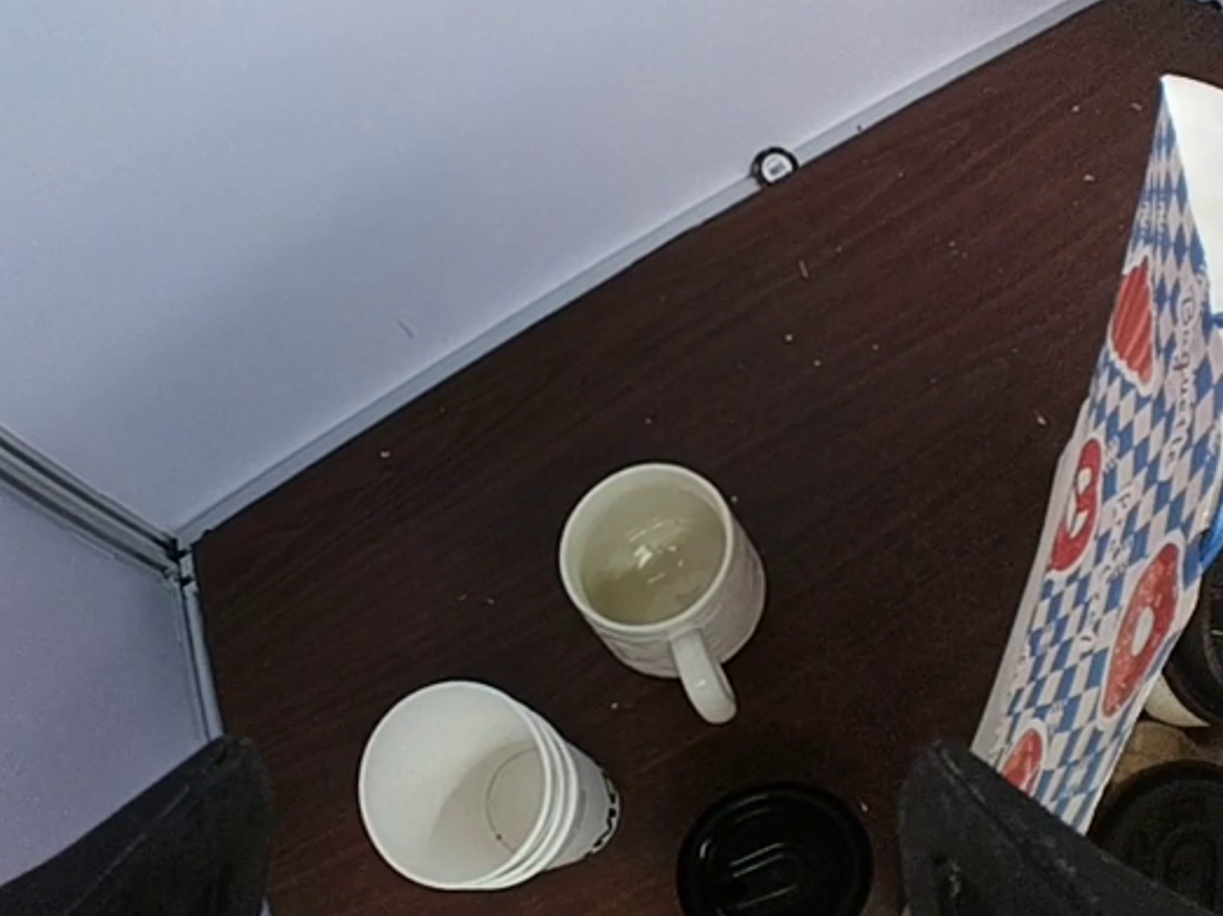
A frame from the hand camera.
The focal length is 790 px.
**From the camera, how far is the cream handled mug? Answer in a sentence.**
It's about 45.5 centimeters away.

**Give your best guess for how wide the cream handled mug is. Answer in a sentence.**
My estimate is 11.8 centimeters.

